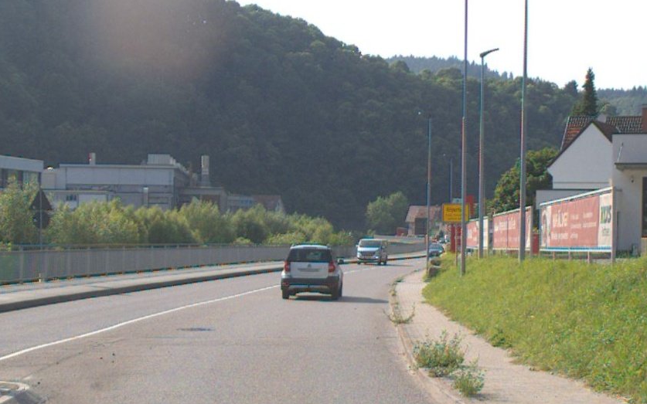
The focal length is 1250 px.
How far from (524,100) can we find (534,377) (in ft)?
49.3

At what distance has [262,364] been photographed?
17.2 m

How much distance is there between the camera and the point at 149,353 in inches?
759

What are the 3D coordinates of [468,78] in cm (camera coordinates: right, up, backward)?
(411, 333, -3532)

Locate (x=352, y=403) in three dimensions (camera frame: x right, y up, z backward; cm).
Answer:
(30, -199, -1288)

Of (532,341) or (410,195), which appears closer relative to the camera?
(532,341)

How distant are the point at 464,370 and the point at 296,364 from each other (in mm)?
3274

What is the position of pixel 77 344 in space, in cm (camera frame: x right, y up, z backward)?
(-410, -228, -2093)

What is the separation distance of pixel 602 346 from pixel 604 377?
1422mm

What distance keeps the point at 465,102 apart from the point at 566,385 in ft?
74.0

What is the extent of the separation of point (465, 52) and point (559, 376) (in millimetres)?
22089

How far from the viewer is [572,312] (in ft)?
57.2

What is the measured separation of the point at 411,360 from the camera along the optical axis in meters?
17.9

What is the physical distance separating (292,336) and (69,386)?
8263 millimetres

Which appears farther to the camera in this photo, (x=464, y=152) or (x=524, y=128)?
(x=464, y=152)

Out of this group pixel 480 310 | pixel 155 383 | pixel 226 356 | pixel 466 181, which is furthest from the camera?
pixel 466 181

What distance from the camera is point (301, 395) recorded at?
13.5m

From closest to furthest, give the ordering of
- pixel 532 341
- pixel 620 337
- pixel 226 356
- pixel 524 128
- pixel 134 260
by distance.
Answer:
pixel 620 337
pixel 532 341
pixel 226 356
pixel 524 128
pixel 134 260

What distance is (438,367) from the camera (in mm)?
14812

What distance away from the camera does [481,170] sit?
38.4m

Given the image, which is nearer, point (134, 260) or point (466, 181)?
point (466, 181)

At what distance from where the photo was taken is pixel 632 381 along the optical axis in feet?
39.5

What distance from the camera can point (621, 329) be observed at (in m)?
14.4
